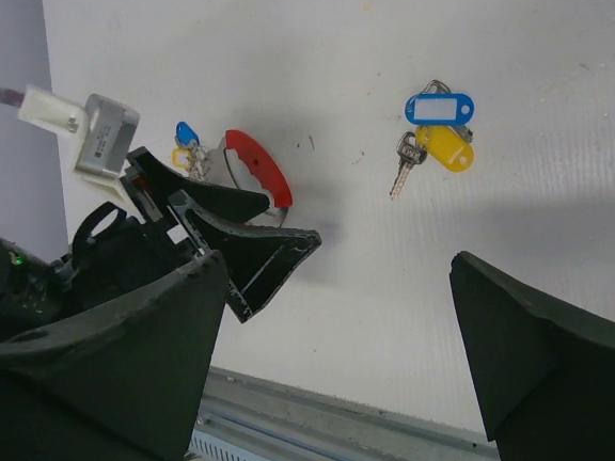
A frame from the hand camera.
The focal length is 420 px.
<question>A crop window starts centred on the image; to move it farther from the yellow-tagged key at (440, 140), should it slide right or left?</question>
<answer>left</answer>
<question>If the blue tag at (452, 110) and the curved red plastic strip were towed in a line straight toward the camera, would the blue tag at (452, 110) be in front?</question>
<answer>yes</answer>
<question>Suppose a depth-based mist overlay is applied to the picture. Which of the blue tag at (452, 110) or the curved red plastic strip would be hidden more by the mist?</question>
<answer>the curved red plastic strip</answer>
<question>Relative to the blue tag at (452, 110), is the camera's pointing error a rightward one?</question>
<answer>no</answer>
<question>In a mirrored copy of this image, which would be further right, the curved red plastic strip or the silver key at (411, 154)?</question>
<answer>the curved red plastic strip</answer>
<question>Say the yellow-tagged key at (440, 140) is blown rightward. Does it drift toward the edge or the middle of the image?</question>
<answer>the edge</answer>
